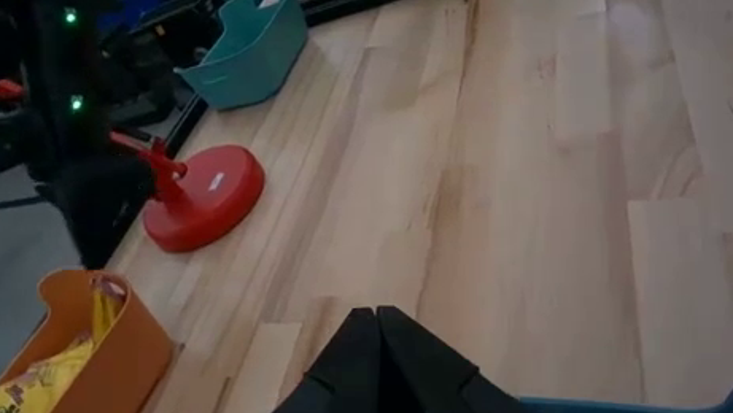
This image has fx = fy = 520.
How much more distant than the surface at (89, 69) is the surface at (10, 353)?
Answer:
157.5 cm
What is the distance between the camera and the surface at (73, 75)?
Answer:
35.1 cm
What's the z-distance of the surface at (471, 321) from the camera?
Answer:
35.5 cm
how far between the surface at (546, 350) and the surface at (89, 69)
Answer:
36.4 cm
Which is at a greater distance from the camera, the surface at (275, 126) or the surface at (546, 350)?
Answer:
The surface at (275, 126)
